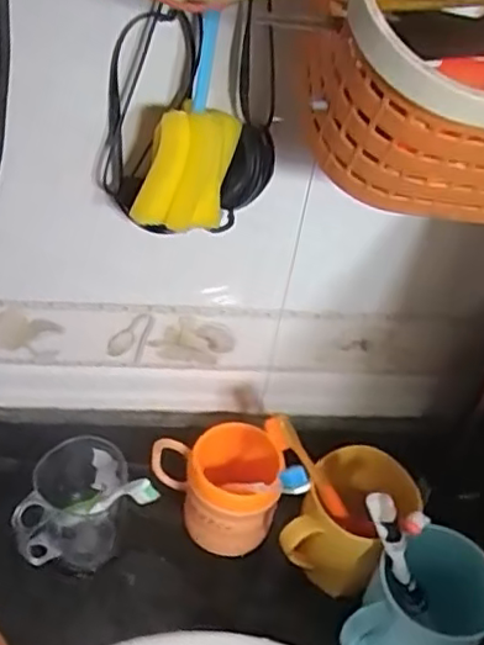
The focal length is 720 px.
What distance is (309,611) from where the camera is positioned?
59.1 cm

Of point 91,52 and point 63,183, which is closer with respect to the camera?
point 91,52

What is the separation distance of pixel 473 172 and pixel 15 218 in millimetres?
317

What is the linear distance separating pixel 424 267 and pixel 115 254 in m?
0.22

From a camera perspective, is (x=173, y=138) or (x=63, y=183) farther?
(x=63, y=183)

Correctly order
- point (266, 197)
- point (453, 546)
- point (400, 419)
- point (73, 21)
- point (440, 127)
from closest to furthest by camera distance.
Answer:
1. point (440, 127)
2. point (73, 21)
3. point (266, 197)
4. point (453, 546)
5. point (400, 419)

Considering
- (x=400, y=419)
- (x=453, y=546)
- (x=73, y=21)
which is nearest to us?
(x=73, y=21)

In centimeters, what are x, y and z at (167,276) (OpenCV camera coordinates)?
(-5.4, -3.3, 51.8)

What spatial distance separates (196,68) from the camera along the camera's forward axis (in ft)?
1.36

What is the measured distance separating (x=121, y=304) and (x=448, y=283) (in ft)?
0.80

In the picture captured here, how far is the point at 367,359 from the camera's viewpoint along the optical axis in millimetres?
615

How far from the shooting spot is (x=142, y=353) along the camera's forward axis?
59.0cm

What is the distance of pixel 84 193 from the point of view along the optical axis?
473mm

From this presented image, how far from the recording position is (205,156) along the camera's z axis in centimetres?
40.7

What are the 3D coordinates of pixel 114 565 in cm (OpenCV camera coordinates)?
(-10.5, 20.0, 59.5)

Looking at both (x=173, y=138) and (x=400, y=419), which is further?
(x=400, y=419)

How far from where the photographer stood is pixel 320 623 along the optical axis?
0.58 meters

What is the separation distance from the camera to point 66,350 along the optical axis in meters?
0.58

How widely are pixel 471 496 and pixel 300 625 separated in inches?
7.22

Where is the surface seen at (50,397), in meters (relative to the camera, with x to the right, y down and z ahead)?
(-0.165, 0.065, 0.616)

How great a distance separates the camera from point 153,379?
0.61 meters

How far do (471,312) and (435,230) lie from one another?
0.10 meters

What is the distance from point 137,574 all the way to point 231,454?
0.12 m
